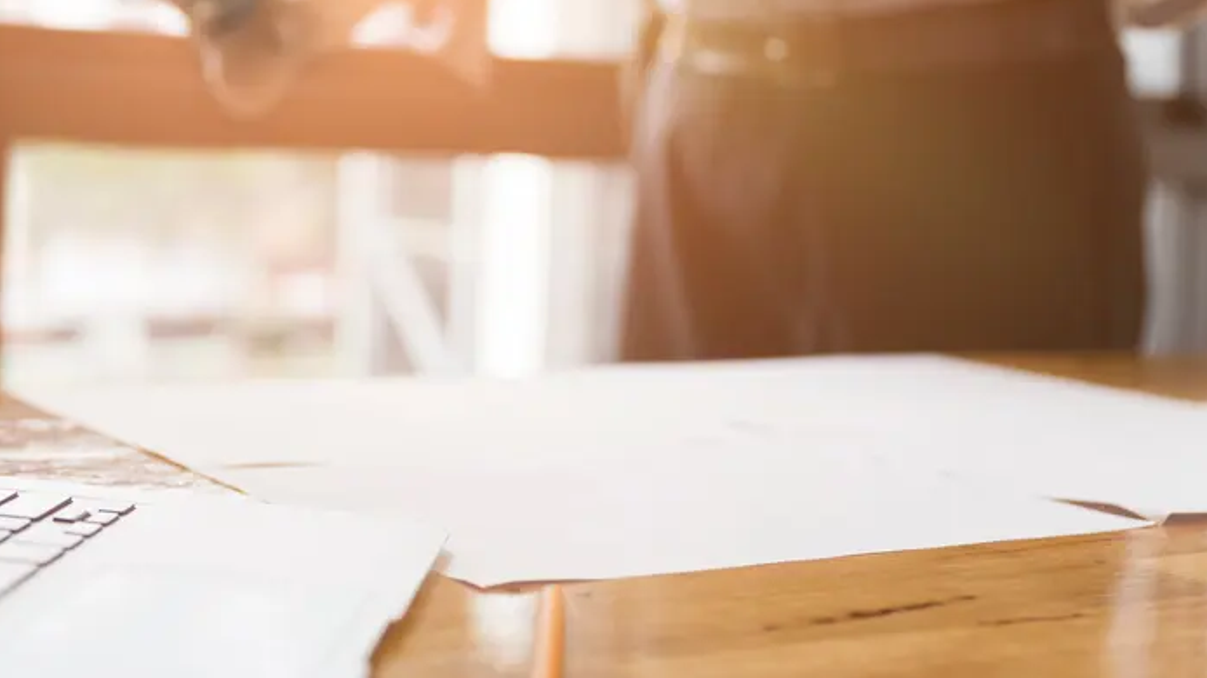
Prompt: What distance separates the black belt from the camera?
[A] 1.4 metres [B] 2.1 metres
Response: [A] 1.4 metres

Prompt: is the wooden beam at (192, 119) more distant from the lens than the dark trousers at (889, 211)
[A] Yes [B] No
Response: [A] Yes

Prompt: What's the distance from my viewpoint to point (519, 124)?
[A] 1.9 metres [B] 0.9 metres [C] 2.7 metres [D] 1.3 metres
Response: [A] 1.9 metres

